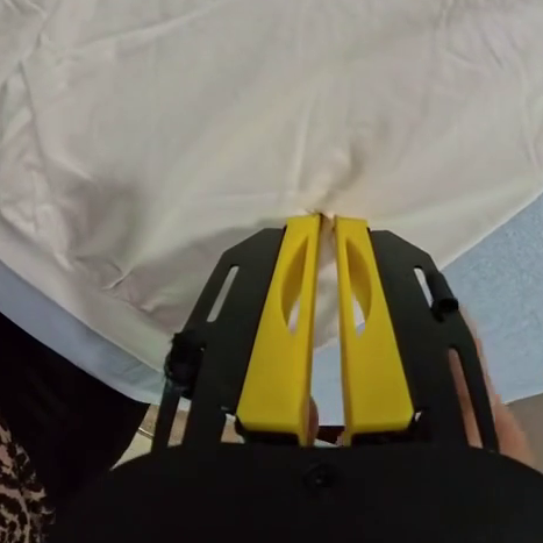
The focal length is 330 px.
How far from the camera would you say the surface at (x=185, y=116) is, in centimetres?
16.6 centimetres
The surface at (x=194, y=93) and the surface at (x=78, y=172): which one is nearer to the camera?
The surface at (x=194, y=93)
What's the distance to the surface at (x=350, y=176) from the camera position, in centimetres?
17.7 centimetres
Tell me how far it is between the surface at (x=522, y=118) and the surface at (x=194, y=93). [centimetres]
18.9 centimetres
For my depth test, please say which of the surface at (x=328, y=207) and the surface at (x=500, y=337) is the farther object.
The surface at (x=500, y=337)
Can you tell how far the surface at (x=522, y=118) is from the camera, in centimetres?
13.6 centimetres
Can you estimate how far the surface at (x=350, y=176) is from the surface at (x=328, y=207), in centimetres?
2.4 centimetres
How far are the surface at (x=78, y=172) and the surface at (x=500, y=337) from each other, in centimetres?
35.7 centimetres
